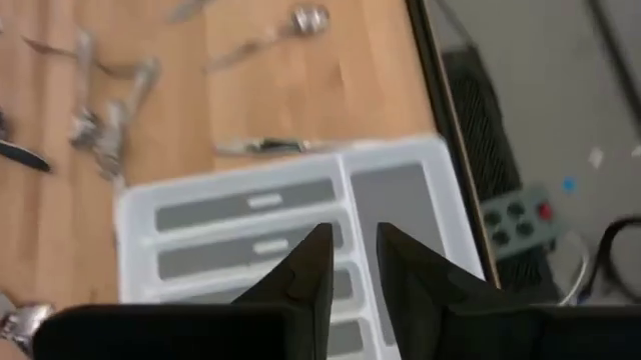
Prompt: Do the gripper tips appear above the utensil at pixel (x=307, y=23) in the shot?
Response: No.

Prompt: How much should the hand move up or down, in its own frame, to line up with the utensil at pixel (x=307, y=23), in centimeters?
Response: 10.7 centimeters up.

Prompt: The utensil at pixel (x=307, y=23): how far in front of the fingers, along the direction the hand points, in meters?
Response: 0.424 meters.

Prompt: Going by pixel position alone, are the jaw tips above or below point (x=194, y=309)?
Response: Above.

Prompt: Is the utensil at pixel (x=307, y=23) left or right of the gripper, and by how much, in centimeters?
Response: 2.8 centimeters left.

